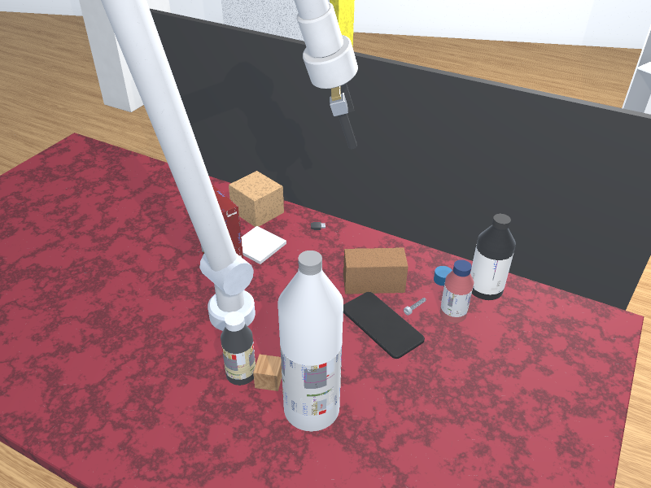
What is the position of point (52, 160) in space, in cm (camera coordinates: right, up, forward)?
(-68.1, 20.8, 152.5)

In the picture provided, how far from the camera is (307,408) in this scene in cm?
89.6

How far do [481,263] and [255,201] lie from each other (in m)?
0.477

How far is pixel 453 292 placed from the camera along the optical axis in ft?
3.497

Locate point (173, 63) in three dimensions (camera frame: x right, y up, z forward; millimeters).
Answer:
(-442, 525, 1780)

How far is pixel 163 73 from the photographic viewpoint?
75.4 centimetres

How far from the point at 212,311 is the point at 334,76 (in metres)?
0.454

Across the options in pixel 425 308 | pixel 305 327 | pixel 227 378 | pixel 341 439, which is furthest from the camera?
pixel 425 308

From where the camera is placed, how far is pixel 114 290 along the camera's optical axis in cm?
116.7

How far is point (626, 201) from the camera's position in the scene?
136.7 cm

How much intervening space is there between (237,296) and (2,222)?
62.5 centimetres

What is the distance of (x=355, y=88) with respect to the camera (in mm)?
1535

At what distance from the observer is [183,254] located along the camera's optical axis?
125.1 centimetres

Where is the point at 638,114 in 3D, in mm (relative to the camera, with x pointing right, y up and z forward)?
(644, 267, 1258)

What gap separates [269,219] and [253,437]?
1.778ft

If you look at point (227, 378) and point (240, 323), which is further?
point (227, 378)

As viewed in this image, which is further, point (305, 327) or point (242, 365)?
point (242, 365)

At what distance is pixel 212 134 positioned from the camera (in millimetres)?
1868

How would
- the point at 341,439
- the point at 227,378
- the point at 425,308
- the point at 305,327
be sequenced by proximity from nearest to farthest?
the point at 305,327
the point at 341,439
the point at 227,378
the point at 425,308

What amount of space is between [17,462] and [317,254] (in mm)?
1373

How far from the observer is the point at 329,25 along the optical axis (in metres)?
0.925

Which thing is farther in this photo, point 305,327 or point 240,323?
point 240,323

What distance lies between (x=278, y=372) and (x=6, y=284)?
592mm
